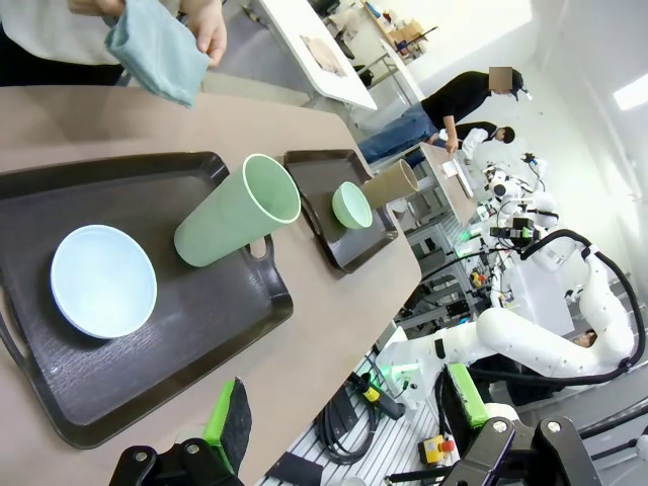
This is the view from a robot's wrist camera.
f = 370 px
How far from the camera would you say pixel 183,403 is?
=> Roughly 41.0 cm
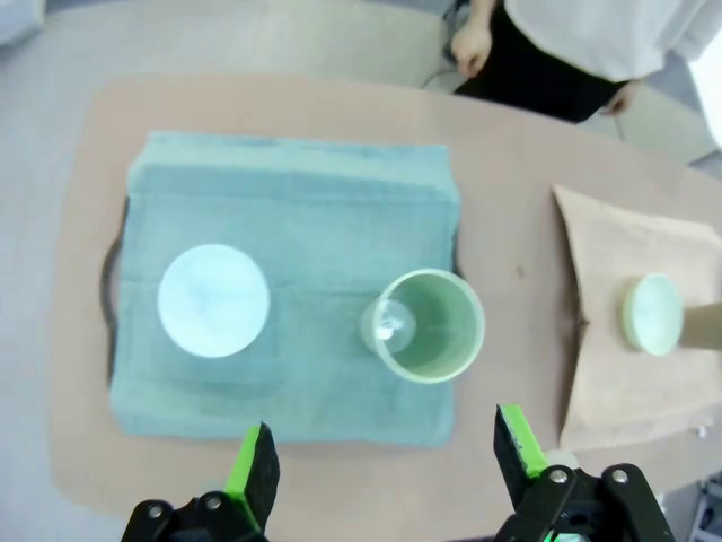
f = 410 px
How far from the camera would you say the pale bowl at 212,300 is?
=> Roughly 42.2 cm
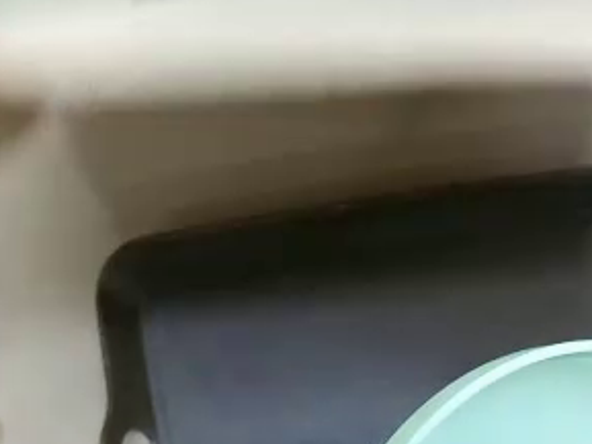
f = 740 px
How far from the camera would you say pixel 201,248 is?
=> Roughly 40.0 cm
